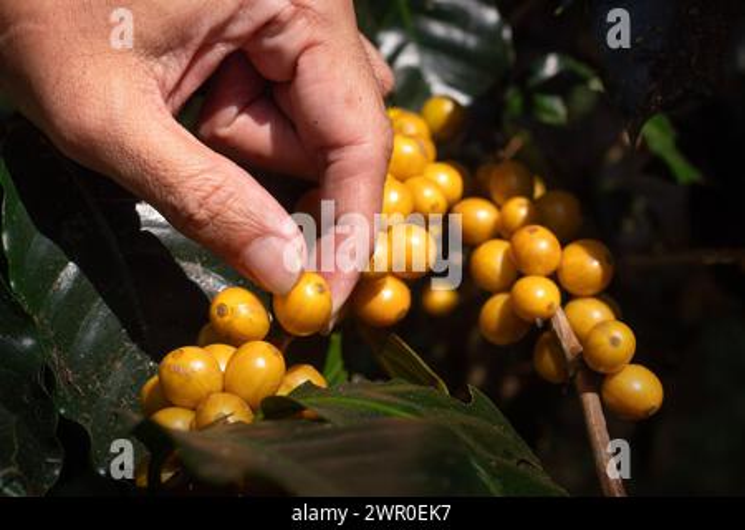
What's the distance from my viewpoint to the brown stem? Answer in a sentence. Looking through the camera, the brown stem is about 36.5 cm away.
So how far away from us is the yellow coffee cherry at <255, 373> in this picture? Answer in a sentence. By my estimate, the yellow coffee cherry at <255, 373> is 33.2 cm from the camera.
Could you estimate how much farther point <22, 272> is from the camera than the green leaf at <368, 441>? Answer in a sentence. The camera's distance to point <22, 272> is greater than its distance to the green leaf at <368, 441> by 7.6 cm.
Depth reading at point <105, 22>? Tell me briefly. The distance between the lens and point <105, 22> is 35.7 cm.
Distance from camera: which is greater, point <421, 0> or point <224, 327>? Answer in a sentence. Depth comparison of point <421, 0> and point <224, 327>: the farther is point <421, 0>.
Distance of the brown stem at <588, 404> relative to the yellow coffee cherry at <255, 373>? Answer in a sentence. In the real scene, the yellow coffee cherry at <255, 373> and the brown stem at <588, 404> are separated by 9.5 cm, point to point.
